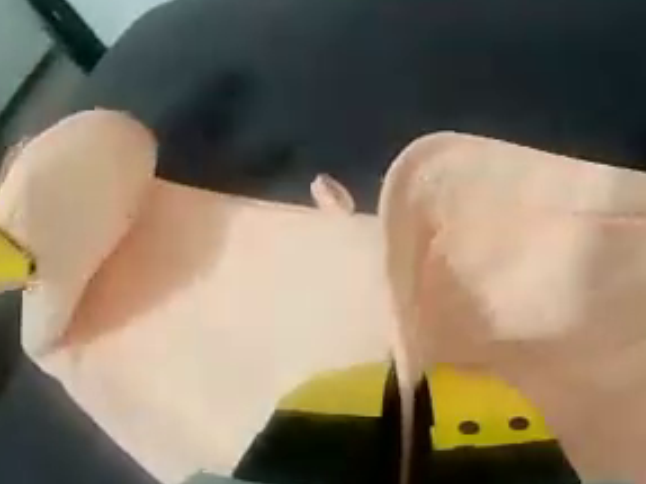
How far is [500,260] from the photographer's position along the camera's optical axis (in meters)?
0.176

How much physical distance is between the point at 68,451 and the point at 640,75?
407 millimetres

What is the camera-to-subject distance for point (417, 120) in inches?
10.03

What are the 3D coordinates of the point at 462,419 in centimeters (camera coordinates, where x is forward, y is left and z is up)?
(9.2, -2.7, -3.8)

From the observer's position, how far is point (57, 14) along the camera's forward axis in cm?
71.8

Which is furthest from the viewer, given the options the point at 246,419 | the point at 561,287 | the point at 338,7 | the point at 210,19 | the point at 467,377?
the point at 210,19

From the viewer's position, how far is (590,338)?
149 mm

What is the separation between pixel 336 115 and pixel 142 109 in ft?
0.827

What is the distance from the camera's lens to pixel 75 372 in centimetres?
27.1

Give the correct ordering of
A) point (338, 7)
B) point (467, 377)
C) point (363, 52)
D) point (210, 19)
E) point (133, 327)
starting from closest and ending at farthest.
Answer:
point (467, 377), point (133, 327), point (363, 52), point (338, 7), point (210, 19)

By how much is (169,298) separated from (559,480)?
0.769ft

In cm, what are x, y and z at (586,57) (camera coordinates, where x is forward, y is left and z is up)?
(21.7, -14.4, 9.9)

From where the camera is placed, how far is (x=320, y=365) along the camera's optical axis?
19.6 centimetres

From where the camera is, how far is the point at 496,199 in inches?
7.06

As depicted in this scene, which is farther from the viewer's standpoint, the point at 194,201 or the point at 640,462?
the point at 194,201

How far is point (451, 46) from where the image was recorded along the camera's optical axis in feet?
0.901

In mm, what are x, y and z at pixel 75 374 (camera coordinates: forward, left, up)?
(270, 162, -92)

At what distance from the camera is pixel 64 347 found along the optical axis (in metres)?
0.281

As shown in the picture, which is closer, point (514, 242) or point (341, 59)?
point (514, 242)

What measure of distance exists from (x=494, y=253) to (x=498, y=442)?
0.108 metres

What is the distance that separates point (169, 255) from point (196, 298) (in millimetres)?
44

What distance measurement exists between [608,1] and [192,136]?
322mm

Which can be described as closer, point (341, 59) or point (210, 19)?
point (341, 59)
